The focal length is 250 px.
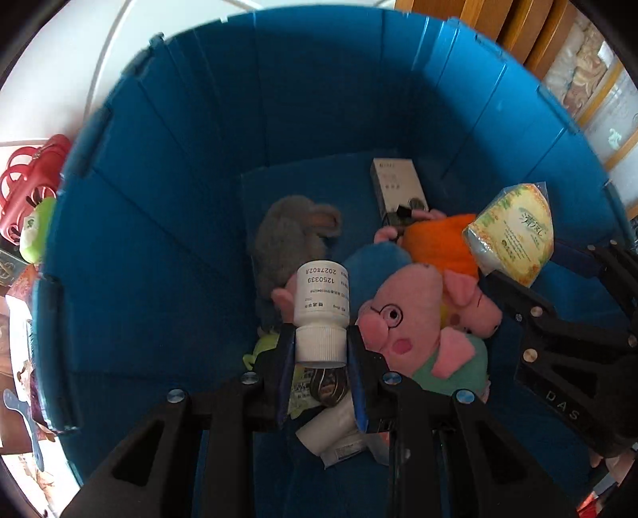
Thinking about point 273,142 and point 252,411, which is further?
point 273,142

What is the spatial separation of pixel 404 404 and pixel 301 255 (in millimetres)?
256

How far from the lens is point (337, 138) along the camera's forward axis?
1.209ft

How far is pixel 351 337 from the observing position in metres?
0.114

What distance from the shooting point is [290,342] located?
0.110 m

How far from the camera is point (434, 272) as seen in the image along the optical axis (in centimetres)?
22.3

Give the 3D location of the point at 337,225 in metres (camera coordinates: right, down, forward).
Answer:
(0.028, -0.058, 0.343)

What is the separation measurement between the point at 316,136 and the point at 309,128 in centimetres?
2.2

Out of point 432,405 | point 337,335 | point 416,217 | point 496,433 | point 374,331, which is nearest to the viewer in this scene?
point 496,433

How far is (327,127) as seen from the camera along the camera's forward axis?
1.127ft

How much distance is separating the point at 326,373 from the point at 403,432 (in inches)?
9.06

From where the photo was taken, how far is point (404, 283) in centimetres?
22.8

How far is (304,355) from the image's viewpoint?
110 mm

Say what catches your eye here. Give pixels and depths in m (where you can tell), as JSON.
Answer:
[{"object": "plush toys", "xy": [402, 318]}, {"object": "white pill bottle", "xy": [322, 296], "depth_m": 0.124}, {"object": "blue bin", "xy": [167, 167]}]

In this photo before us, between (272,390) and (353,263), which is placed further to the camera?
(353,263)

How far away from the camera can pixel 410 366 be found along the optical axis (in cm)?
21.0

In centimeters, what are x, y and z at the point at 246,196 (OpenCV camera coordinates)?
(-11.7, -11.5, 38.2)
